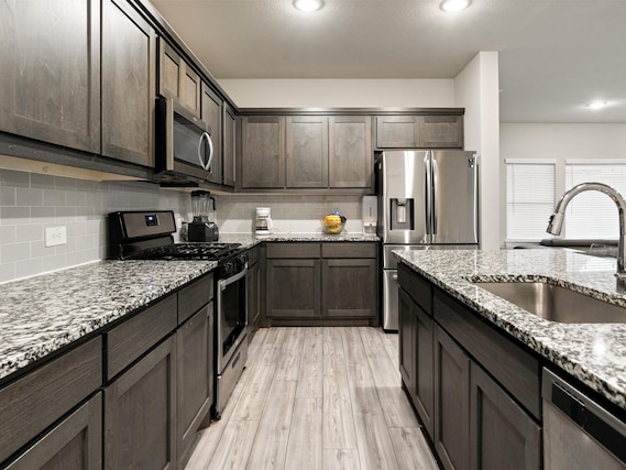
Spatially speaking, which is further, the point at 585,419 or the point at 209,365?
the point at 209,365

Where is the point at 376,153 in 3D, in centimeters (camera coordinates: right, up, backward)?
(69, 88, -397)

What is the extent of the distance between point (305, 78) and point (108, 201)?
2.79 metres

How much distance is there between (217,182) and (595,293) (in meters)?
2.70

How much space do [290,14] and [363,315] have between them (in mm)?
2713

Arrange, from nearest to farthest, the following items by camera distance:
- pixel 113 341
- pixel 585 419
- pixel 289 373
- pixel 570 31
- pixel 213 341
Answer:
pixel 585 419, pixel 113 341, pixel 213 341, pixel 289 373, pixel 570 31

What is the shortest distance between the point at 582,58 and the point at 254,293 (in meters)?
3.97

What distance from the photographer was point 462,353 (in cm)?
121

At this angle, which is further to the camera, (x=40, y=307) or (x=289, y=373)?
(x=289, y=373)

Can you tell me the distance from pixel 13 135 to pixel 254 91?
339cm

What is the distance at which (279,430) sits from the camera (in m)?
1.92

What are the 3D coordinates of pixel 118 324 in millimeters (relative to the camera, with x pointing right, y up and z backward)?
(-547, -250, -1036)

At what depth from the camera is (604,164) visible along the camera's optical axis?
6.25 metres

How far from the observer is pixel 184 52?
229 centimetres

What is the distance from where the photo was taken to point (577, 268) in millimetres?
1620

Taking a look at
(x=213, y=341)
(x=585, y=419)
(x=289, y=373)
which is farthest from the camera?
(x=289, y=373)

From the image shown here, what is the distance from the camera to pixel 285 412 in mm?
2103

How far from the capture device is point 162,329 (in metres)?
1.32

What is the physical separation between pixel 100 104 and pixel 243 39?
212cm

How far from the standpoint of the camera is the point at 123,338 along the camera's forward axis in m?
1.06

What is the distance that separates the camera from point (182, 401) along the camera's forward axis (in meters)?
1.52

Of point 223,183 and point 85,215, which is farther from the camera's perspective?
point 223,183

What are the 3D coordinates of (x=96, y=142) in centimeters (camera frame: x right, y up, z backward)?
(-83, 36, -142)
